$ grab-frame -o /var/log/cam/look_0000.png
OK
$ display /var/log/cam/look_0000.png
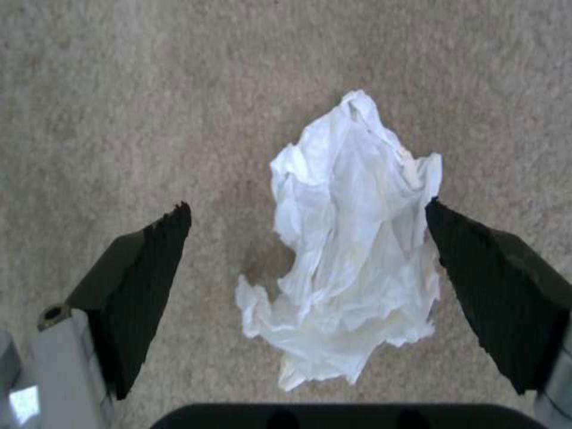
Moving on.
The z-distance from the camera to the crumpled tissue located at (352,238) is 12.0 cm.
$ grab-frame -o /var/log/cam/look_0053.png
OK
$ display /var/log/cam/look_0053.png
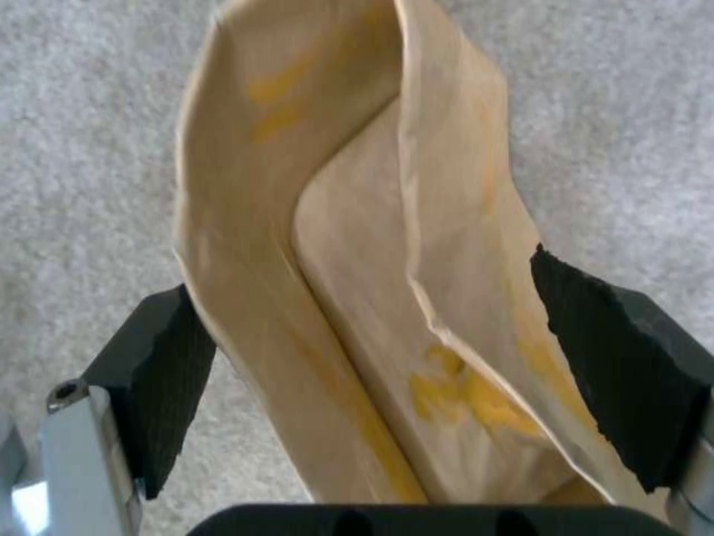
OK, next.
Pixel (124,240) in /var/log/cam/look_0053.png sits 15.4 cm from the camera.
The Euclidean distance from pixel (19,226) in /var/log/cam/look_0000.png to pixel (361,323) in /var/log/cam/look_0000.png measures 21.3 cm.
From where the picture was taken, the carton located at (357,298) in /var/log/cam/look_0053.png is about 14.8 cm away.
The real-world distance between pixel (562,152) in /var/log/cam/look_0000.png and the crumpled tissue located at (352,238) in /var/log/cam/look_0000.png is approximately 8.4 cm.
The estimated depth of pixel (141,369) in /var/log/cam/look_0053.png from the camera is 7.3 cm.
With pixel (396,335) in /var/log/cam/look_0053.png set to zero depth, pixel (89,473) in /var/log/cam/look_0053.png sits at -8.8 cm.
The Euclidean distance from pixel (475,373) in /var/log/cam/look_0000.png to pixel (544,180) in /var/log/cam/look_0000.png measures 6.7 cm.
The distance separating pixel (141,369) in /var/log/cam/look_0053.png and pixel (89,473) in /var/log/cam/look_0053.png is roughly 1.7 cm.
